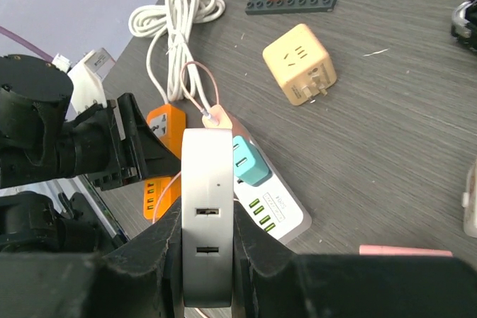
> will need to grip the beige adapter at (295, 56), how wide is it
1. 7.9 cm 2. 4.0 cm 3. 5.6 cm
3.
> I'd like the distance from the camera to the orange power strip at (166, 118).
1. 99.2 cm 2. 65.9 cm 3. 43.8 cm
3.
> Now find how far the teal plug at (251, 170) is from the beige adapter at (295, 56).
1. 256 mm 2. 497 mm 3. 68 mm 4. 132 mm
4.
